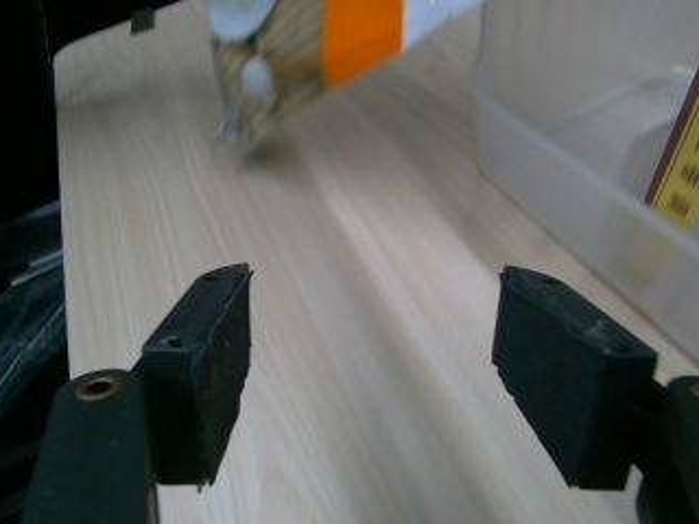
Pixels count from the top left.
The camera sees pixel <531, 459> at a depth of 6 inches.
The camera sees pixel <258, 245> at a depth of 9 inches.
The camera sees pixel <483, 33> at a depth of 8 inches.
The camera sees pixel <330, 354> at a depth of 7 inches.
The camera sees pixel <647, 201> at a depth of 6 inches.
